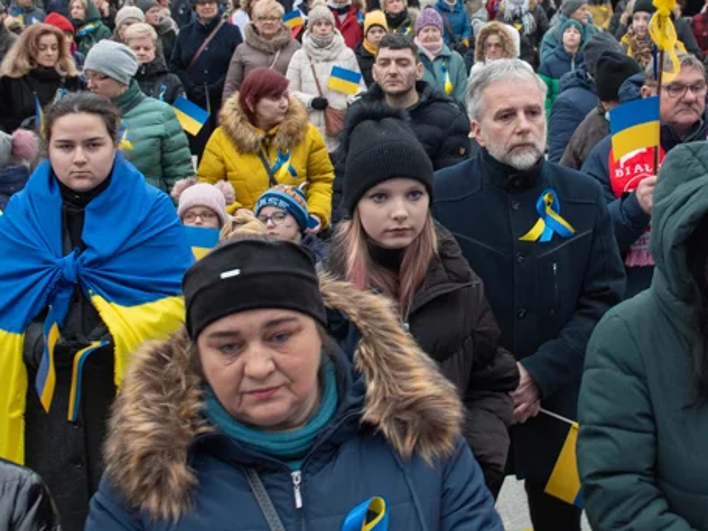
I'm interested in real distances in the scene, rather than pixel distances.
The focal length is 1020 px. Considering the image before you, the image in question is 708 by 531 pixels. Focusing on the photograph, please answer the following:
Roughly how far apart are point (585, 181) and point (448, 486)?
4.99ft

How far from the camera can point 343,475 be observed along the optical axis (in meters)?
2.05

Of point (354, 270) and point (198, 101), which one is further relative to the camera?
point (198, 101)

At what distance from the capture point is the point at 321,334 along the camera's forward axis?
2.12 m

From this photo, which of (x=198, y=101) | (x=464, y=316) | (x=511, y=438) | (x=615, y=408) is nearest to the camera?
(x=615, y=408)

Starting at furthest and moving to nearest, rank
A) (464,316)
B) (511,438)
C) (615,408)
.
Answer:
(511,438) → (464,316) → (615,408)

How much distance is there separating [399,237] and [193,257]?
88cm

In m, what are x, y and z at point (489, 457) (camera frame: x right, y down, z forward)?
(0.38, 0.53, 2.89)

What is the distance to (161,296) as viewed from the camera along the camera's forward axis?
3355 mm

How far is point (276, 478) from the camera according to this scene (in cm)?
204

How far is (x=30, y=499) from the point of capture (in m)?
2.27

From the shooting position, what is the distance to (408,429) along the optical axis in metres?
2.10

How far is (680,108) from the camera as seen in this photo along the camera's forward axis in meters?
4.31

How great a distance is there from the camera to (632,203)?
388 cm

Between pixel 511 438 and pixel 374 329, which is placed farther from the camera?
pixel 511 438

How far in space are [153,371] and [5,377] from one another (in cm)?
134

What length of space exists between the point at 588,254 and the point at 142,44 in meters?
4.51

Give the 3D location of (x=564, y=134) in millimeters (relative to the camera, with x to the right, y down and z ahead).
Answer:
(1291, -800, 6111)

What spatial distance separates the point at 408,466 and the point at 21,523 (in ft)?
2.65

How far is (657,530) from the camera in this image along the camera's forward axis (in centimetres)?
214

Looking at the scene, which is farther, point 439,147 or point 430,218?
point 439,147

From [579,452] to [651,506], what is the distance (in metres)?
0.21

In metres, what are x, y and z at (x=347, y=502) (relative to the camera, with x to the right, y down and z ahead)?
(-0.01, 0.45, 2.03)
